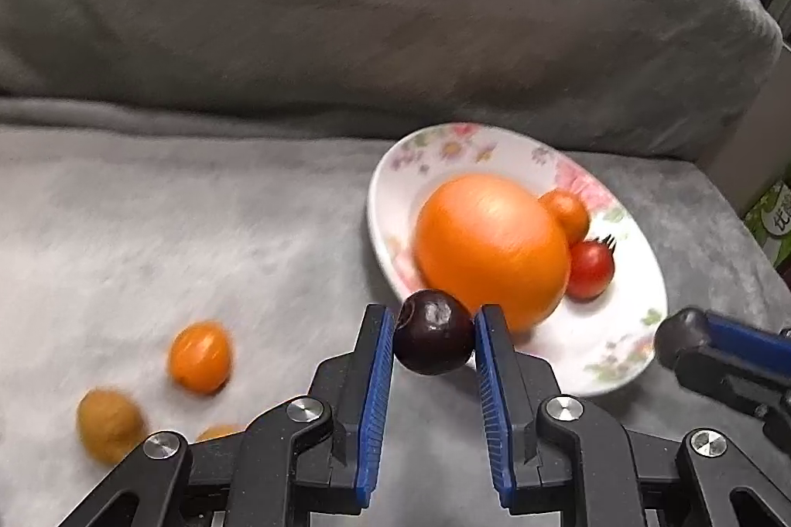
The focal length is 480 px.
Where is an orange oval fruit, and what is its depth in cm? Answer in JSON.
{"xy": [488, 242], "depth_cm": 19.0}
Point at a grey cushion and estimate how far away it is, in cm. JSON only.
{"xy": [32, 274], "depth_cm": 14.9}
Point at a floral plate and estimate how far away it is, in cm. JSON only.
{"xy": [600, 343], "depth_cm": 22.9}
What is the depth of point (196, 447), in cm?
7.1
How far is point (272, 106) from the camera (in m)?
0.265
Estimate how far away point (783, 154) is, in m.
0.624
